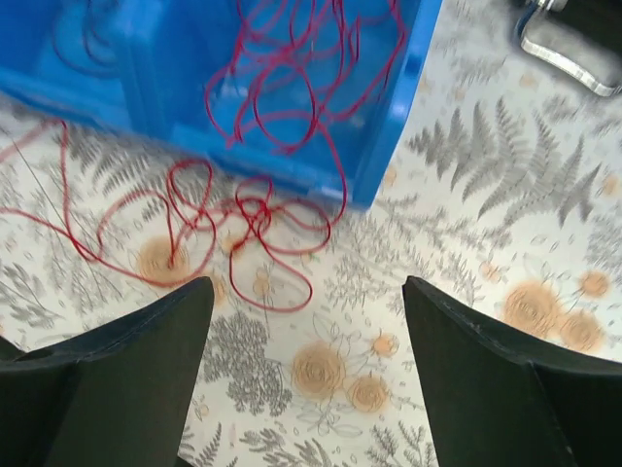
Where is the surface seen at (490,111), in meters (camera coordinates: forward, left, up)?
(0.310, -0.147, 0.103)

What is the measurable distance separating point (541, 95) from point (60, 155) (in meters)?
0.40

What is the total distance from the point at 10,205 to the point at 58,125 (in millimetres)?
75

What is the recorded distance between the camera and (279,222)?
30.1cm

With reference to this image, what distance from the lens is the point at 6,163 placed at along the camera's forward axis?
306mm

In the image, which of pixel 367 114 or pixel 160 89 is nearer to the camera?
pixel 160 89

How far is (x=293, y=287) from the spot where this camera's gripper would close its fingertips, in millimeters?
149

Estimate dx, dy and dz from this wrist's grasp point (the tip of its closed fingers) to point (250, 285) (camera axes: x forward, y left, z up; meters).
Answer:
(0.147, 0.046, -0.018)

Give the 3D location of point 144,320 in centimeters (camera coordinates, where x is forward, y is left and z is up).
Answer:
(9.8, 4.3, -2.1)

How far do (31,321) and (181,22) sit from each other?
24.8 cm

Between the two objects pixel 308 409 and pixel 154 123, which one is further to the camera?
pixel 308 409

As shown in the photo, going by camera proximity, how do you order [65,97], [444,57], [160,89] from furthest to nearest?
[444,57], [65,97], [160,89]

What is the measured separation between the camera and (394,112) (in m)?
0.19

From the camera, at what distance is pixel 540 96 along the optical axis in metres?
0.31

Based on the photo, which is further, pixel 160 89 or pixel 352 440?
pixel 352 440

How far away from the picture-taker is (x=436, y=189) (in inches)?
11.97

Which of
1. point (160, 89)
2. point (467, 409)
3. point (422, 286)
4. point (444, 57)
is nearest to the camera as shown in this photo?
point (467, 409)

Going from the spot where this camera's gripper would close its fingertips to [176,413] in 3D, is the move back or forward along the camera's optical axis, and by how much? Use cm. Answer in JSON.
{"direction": "back", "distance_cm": 3.8}

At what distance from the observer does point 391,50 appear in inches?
12.26

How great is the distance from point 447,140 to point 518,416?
274 millimetres

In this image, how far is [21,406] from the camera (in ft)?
0.17

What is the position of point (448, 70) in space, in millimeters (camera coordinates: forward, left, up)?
(314, -113, 138)

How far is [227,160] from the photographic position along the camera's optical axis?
0.25 meters

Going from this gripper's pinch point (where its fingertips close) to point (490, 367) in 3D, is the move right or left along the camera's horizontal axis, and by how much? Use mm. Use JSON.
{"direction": "right", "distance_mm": 39}

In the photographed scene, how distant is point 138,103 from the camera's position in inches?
9.06

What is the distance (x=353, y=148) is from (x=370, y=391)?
189mm

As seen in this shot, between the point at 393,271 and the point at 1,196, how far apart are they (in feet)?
1.04
